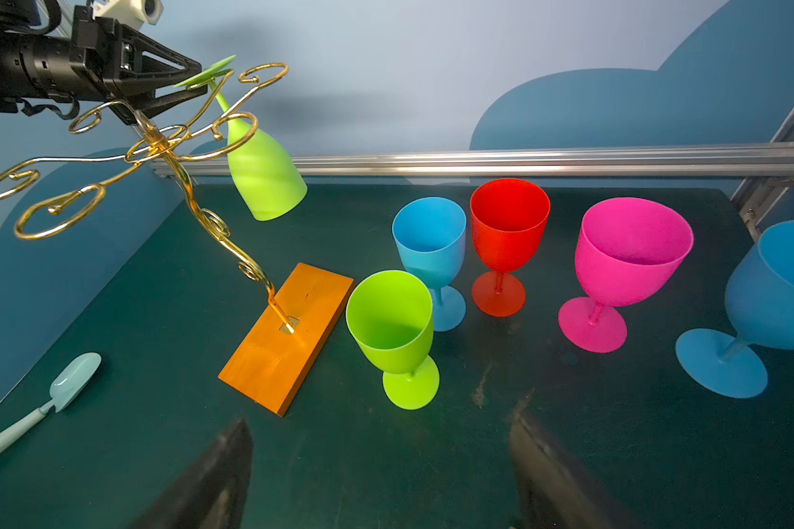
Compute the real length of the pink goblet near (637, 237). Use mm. About 180 millimeters.
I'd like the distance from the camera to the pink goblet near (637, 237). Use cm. About 33.1 centimeters.
